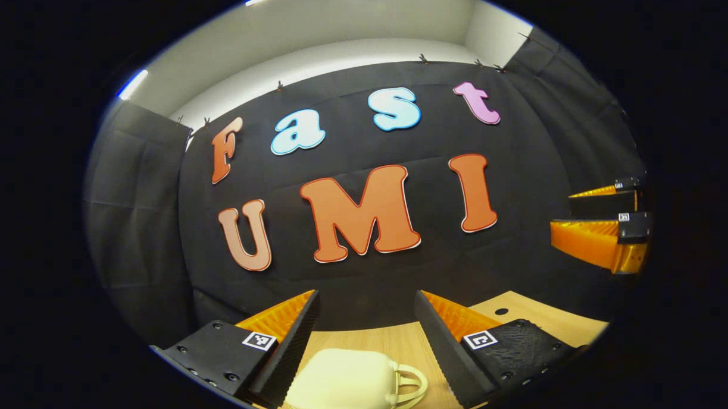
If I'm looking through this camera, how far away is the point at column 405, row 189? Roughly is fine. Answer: Looks like 63 centimetres.
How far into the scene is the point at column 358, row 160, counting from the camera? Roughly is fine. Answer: I'd estimate 65 centimetres.
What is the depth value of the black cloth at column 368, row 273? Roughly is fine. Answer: Close to 63 centimetres.
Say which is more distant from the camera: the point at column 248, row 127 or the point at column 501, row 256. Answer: That would be the point at column 248, row 127.
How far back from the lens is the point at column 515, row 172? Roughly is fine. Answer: Maybe 63 centimetres.
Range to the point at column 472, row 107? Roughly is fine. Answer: About 65 centimetres.
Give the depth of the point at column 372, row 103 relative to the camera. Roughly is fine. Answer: I'd estimate 65 centimetres.
